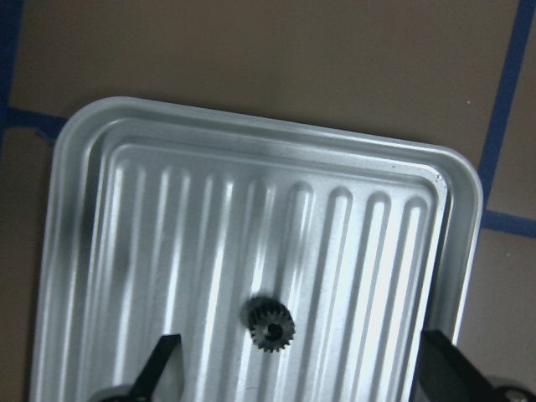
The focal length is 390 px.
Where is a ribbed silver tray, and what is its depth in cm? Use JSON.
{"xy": [276, 135], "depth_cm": 18.2}
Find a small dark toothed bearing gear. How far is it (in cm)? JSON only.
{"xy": [270, 323], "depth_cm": 18.5}
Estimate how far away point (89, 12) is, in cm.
17.1
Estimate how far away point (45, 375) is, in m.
0.175
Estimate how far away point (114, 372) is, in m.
0.187
